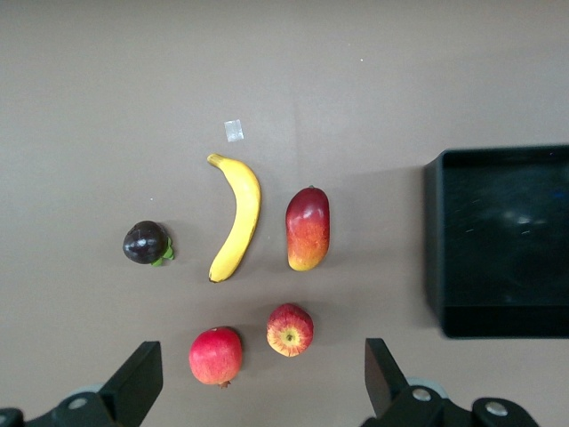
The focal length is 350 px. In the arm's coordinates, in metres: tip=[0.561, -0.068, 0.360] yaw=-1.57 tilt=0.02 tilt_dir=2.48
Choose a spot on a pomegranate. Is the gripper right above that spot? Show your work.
Pomegranate: at (216, 355)
Spot straight below the gripper: (283, 233)
Gap right in the picture: about -0.098 m
Gap up in the picture: about -0.162 m
Picture right, in the arm's axes = (cos(yaw), sin(yaw)) = (cos(-1.57), sin(-1.57)) = (0.001, -1.000)
Picture up, in the arm's axes = (-sin(yaw), cos(yaw)) = (1.000, 0.001)
Move = gap right * picture right + gap up * picture up = -0.098 * (0.001, -1.000) + (-0.162) * (1.000, 0.001) = (-0.162, 0.098) m
Goal = tip + move = (0.561, -0.068) + (-0.162, 0.098) = (0.399, 0.030) m
Distance to move = sqrt((-0.162)^2 + 0.098^2) = 0.189 m
Lined up (within 0.02 m)? 0.189 >= 0.02, so no
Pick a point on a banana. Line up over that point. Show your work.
Banana: at (244, 182)
Spot straight below the gripper: (283, 233)
Gap right in the picture: about -0.055 m
Gap up in the picture: about 0.078 m
Picture right, in the arm's axes = (cos(yaw), sin(yaw)) = (cos(-1.57), sin(-1.57)) = (0.001, -1.000)
Picture up, in the arm's axes = (-sin(yaw), cos(yaw)) = (1.000, 0.001)
Move = gap right * picture right + gap up * picture up = -0.055 * (0.001, -1.000) + 0.078 * (1.000, 0.001) = (0.078, 0.055) m
Goal = tip + move = (0.561, -0.068) + (0.078, 0.055) = (0.639, -0.013) m
Distance to move = sqrt(0.078^2 + 0.055^2) = 0.095 m
Already lined up (within 0.02 m)? 0.095 >= 0.02, so no
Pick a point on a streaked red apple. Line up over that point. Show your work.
Streaked red apple: at (289, 325)
Spot straight below the gripper: (283, 233)
Gap right in the picture: about 0.006 m
Gap up in the picture: about -0.121 m
Picture right, in the arm's axes = (cos(yaw), sin(yaw)) = (cos(-1.57), sin(-1.57)) = (0.001, -1.000)
Picture up, in the arm's axes = (-sin(yaw), cos(yaw)) = (1.000, 0.001)
Move = gap right * picture right + gap up * picture up = 0.006 * (0.001, -1.000) + (-0.121) * (1.000, 0.001) = (-0.121, -0.006) m
Goal = tip + move = (0.561, -0.068) + (-0.121, -0.006) = (0.440, -0.074) m
Distance to move = sqrt((-0.121)^2 + (-0.006)^2) = 0.121 m
Already lined up (within 0.02 m)? 0.121 >= 0.02, so no
